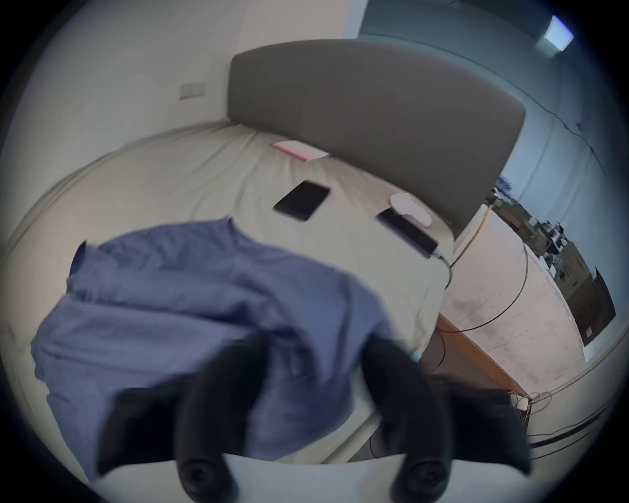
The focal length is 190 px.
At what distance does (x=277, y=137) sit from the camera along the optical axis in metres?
0.629

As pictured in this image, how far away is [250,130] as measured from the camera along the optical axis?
2.144ft

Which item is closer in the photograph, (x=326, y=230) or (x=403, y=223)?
(x=326, y=230)

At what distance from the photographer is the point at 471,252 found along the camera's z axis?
0.624 m

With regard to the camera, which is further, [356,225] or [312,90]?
[312,90]

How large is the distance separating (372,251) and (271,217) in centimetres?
18.3

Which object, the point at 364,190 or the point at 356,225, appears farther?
the point at 364,190

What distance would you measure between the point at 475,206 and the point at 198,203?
0.751 metres

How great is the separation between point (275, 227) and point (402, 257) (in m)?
0.232

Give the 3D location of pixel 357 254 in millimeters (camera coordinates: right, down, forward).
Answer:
(70, 4, 297)

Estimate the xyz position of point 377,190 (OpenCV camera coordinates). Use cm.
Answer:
(17.4, -17.3, 48.0)

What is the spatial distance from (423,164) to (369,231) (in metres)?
0.378

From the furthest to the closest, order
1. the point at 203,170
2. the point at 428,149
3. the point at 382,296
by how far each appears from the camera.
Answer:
the point at 428,149, the point at 203,170, the point at 382,296

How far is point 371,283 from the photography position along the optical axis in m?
0.264

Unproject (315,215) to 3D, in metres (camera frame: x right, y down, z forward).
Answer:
(0.001, -0.068, 0.341)

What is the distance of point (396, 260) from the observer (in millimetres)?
311

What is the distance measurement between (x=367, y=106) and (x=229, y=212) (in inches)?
22.87

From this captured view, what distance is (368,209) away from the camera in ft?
1.304

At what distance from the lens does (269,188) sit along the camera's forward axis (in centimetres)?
37.3

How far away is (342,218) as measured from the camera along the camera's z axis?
1.159 feet

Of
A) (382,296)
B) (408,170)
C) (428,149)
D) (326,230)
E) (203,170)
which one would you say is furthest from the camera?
(408,170)

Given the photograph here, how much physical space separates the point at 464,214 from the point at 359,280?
51.0 cm

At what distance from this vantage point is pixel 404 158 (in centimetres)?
52.5
